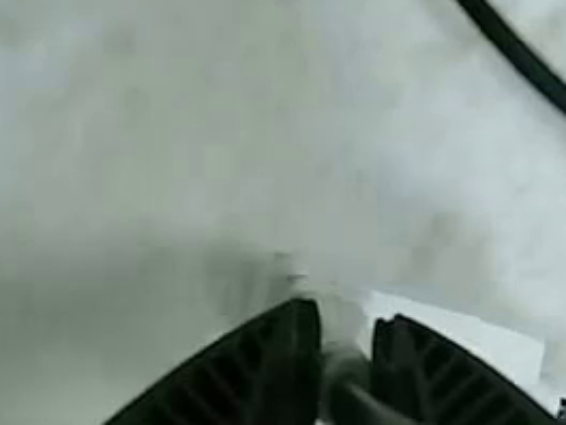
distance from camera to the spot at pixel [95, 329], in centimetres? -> 18.5 cm
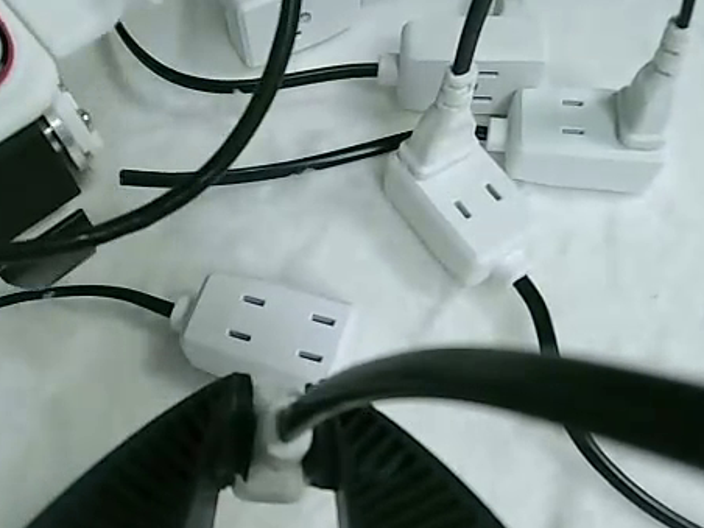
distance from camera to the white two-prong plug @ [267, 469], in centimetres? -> 12.4 cm
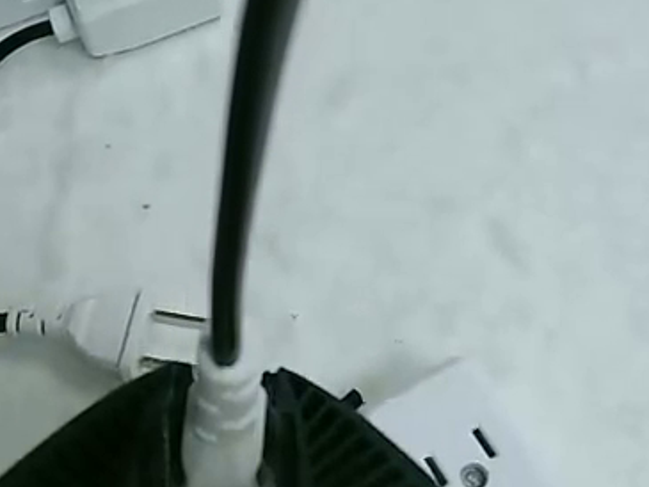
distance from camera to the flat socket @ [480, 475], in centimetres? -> 16.8 cm
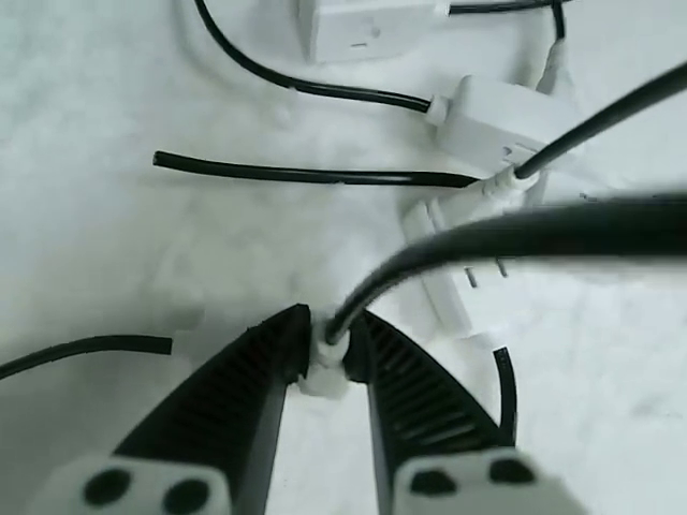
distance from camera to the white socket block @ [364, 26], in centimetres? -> 17.8 cm
